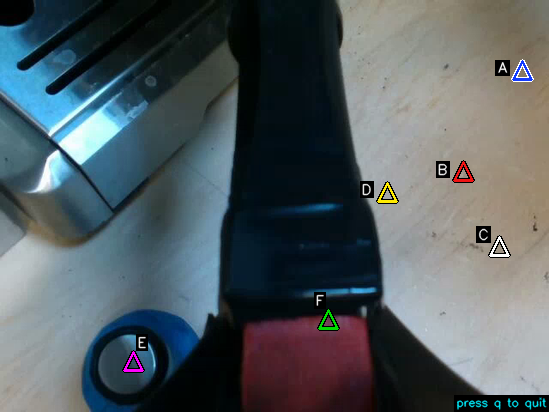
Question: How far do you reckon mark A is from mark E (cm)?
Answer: My estimate is 28.1 cm.

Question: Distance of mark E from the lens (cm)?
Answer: About 16.3 cm from the camera.

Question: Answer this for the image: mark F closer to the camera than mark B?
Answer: Yes.

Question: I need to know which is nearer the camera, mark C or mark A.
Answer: Mark C is closest.

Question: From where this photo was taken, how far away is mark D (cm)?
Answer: Around 27.6 cm.

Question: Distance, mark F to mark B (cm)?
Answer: Estimated: 22.8 cm.

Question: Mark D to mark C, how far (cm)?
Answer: It comes to 6.5 cm.

